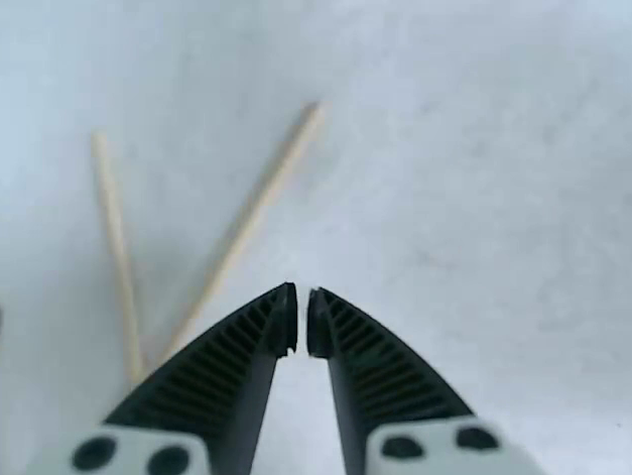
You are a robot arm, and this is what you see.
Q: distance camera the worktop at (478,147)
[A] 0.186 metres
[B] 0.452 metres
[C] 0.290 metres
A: [A]
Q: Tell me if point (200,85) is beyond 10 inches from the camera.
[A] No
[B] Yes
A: [A]
